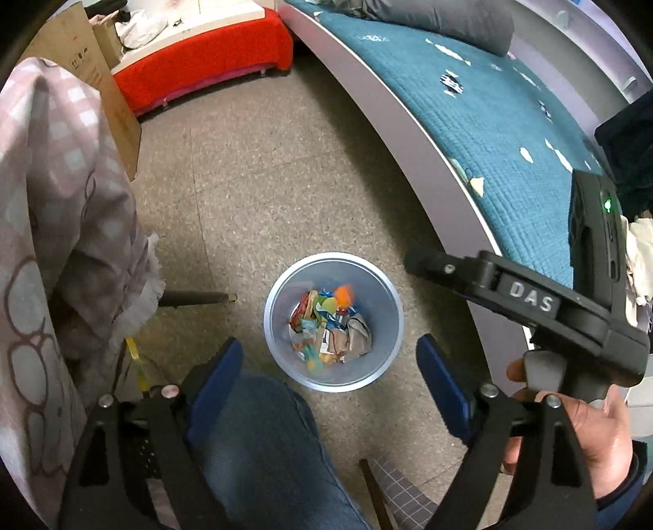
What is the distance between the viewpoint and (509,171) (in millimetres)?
360

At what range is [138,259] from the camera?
186 mm

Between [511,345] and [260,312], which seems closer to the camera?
[511,345]

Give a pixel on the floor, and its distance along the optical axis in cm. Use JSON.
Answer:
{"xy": [261, 195], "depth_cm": 75.5}

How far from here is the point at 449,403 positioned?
7.4cm

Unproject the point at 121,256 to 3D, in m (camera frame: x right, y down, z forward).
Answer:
(-0.154, -0.012, 0.140)

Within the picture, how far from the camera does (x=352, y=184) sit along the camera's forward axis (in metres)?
0.797

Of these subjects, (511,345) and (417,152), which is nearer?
(511,345)

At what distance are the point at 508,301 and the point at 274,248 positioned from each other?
673 millimetres

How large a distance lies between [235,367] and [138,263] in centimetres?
19.4

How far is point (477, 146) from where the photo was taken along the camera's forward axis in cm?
36.3

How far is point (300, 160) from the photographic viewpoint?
31.64 inches

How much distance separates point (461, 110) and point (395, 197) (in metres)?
0.423

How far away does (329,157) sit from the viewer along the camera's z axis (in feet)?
2.688

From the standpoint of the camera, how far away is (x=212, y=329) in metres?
0.644

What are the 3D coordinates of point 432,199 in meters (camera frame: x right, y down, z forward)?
(0.205, -0.145, 0.455)

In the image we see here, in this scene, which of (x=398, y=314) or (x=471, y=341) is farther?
(x=471, y=341)

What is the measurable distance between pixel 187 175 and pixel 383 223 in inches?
27.59
